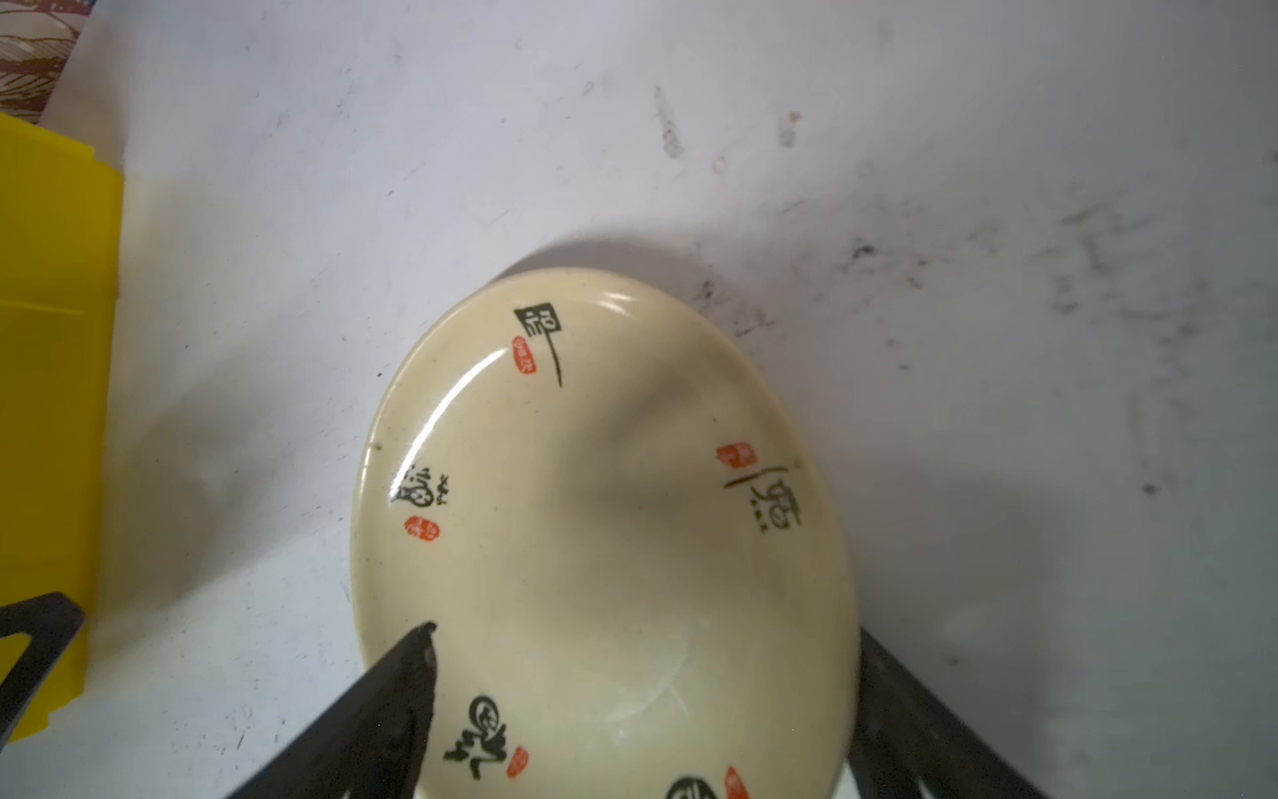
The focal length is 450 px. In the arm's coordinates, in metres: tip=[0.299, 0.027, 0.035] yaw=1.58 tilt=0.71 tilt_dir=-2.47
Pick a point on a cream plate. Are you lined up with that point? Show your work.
Cream plate: pixel (608, 485)
Where the gripper would land if lowered straight down: (670, 622)
Offset right in the image ≈ -0.017 m
Offset up in the image ≈ 0.030 m
Image right, in the arm's axes = (cos(yaw), sin(yaw)) = (cos(1.58), sin(1.58)) = (-0.009, 1.000)
Image up, in the arm's axes = (-sin(yaw), cos(yaw)) = (-1.000, -0.009)
Move = offset right · image right + offset up · image up = -0.017 · (-0.009, 1.000) + 0.030 · (-1.000, -0.009) = (-0.030, -0.017) m
Goal = tip + move = (0.299, 0.027) + (-0.030, -0.017) = (0.269, 0.010) m
Length of the move = √((-0.030)² + (-0.017)²) = 0.034 m
Lined up (within 0.02 m)? 0.034 ≥ 0.02, so no
